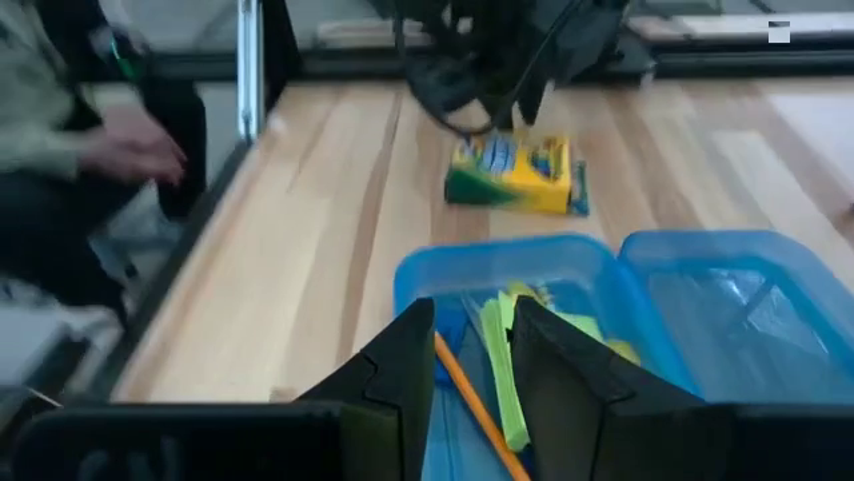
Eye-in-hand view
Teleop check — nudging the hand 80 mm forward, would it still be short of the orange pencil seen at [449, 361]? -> Yes
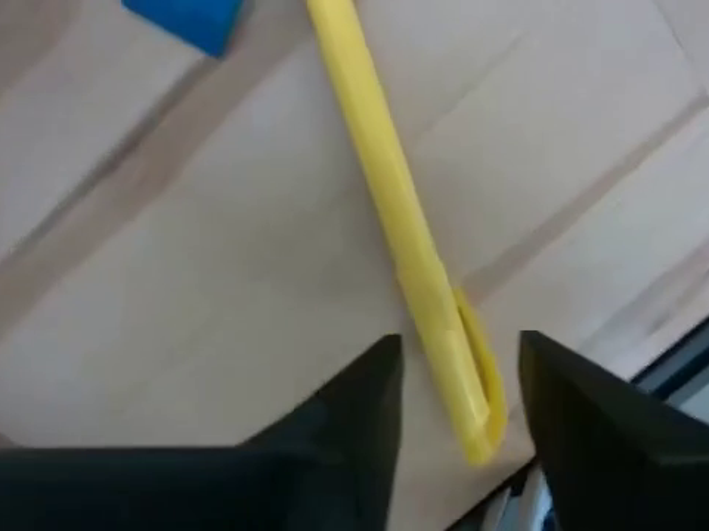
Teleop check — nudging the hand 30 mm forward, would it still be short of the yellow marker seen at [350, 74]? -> No
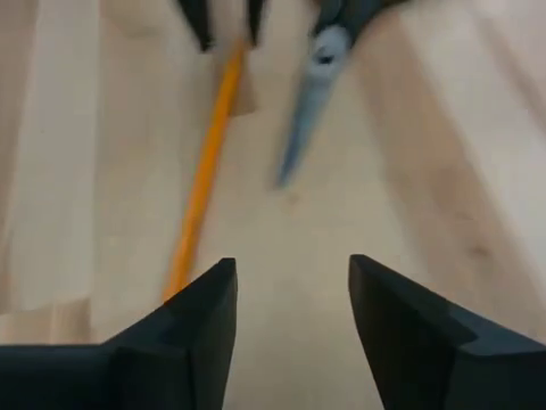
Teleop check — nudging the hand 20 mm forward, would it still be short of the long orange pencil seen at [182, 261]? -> Yes
